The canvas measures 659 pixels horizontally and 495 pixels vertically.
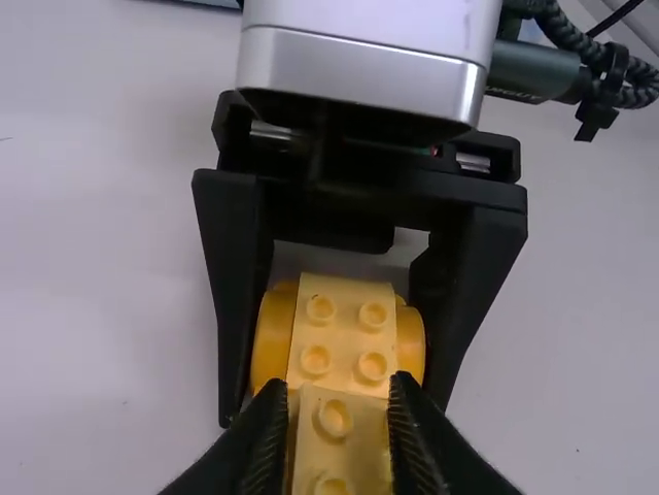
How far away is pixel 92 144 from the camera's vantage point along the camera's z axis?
0.212m

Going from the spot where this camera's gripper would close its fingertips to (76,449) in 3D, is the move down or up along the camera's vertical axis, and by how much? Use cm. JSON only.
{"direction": "down", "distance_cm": 2.8}

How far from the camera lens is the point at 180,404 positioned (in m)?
0.139

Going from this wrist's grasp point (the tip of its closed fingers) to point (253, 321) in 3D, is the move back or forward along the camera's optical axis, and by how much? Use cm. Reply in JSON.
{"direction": "forward", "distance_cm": 3.2}

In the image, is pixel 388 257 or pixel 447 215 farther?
pixel 388 257

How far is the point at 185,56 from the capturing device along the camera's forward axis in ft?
0.917

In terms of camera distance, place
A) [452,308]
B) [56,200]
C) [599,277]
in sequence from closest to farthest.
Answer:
[452,308] < [56,200] < [599,277]

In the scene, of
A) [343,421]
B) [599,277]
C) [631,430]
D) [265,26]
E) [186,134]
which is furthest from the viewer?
[186,134]

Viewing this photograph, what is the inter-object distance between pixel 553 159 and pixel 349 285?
20.8cm

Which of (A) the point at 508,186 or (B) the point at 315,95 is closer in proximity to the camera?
(B) the point at 315,95

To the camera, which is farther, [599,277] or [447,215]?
[599,277]

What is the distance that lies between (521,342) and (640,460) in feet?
0.188

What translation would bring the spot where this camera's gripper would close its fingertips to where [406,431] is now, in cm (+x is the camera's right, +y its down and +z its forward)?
(1.2, 0.0, -1.9)

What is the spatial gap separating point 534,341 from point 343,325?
103mm

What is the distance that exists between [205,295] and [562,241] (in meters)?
0.187

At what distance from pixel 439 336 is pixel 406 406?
0.053 meters

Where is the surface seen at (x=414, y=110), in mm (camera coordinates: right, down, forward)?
(13, -23, 66)

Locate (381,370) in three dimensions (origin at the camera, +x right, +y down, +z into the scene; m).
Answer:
(0.012, 0.034, 0.114)

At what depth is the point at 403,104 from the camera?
0.066 meters

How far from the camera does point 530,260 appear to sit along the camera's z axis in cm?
20.7

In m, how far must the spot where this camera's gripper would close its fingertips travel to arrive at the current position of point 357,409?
0.012

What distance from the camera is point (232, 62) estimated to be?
0.929 feet

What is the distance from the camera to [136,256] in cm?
17.3

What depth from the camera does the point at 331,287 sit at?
0.130 meters

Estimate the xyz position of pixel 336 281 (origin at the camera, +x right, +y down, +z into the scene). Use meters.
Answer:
(-0.001, 0.010, 0.133)

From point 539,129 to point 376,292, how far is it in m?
0.229

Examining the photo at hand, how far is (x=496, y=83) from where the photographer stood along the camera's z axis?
0.095 m
